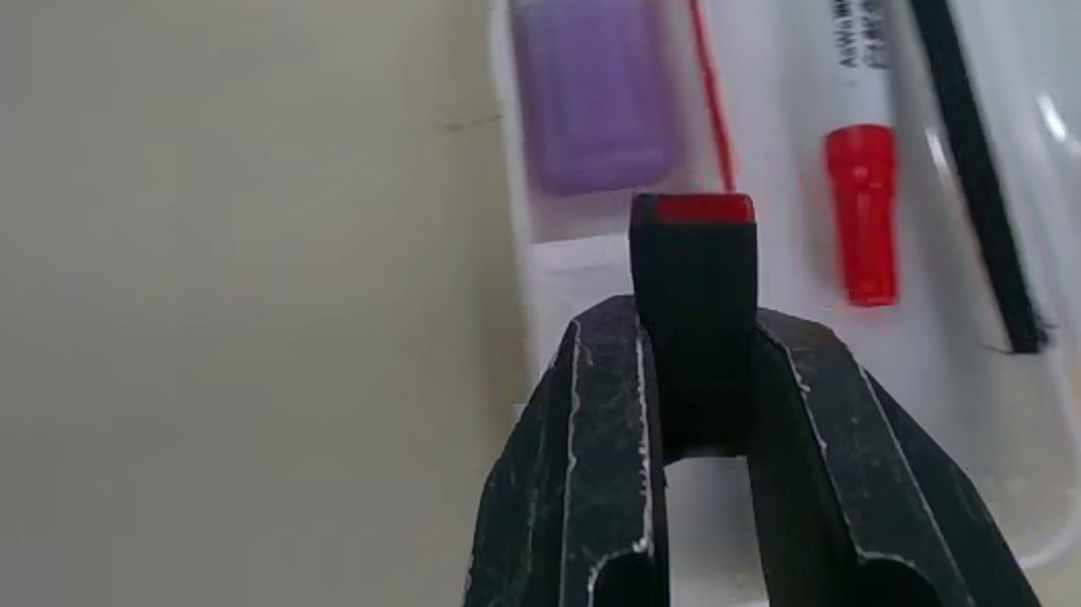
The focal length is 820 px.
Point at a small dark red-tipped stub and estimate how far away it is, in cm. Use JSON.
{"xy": [694, 284], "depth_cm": 8.7}
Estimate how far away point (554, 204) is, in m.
0.145
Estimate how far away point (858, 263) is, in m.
0.143
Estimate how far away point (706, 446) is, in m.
0.088
